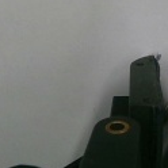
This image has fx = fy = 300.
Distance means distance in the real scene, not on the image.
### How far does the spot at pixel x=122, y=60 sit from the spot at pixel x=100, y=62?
around 0.4 in

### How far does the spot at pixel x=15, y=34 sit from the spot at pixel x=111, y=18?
around 1.6 in

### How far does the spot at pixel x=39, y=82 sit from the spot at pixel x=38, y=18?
around 1.2 in

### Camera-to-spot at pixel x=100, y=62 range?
around 4.8 in

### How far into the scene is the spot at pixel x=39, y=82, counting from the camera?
around 4.8 in

